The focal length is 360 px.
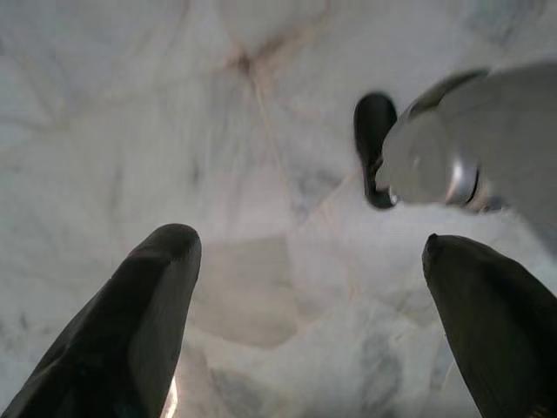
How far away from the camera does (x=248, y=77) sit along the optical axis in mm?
580

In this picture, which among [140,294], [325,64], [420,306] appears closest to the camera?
[140,294]

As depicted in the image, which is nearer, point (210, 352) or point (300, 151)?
point (300, 151)

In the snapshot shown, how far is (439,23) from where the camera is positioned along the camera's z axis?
1.729ft

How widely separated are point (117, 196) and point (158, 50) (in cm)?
28.1

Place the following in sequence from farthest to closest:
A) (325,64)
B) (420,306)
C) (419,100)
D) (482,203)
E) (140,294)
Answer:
(420,306) → (325,64) → (419,100) → (482,203) → (140,294)

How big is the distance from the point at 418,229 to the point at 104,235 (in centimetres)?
61.2

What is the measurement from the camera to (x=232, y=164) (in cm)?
62.9

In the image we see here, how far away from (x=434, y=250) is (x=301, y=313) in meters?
0.648

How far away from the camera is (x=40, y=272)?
80.9cm

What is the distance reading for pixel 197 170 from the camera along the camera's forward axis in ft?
2.097

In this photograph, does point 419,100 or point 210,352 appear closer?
point 419,100

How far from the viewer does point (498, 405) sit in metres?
0.068

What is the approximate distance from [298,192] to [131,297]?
0.572 m

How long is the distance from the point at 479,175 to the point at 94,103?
0.633 metres

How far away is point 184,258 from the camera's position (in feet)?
0.276

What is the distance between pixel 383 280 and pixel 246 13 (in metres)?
0.521

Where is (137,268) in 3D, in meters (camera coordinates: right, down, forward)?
(-0.029, 0.013, 0.072)

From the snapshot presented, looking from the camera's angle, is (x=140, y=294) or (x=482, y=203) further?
(x=482, y=203)

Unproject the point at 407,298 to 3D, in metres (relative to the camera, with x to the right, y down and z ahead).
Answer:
(0.244, 0.178, 0.677)

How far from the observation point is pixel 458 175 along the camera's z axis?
0.746 ft

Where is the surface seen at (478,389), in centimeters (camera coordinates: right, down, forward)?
(4.2, 3.9, 7.5)

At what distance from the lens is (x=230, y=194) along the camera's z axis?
0.647 m
